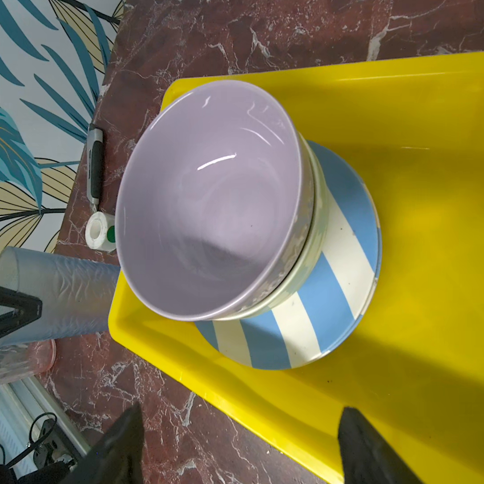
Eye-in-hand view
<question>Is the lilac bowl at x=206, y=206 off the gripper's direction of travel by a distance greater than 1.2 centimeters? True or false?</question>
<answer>true</answer>
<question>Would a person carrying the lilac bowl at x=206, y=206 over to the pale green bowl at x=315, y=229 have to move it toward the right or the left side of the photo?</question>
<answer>right</answer>
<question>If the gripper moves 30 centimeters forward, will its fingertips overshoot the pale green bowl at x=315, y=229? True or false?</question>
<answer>true</answer>
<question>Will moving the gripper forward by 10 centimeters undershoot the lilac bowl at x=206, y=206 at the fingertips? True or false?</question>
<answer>true</answer>
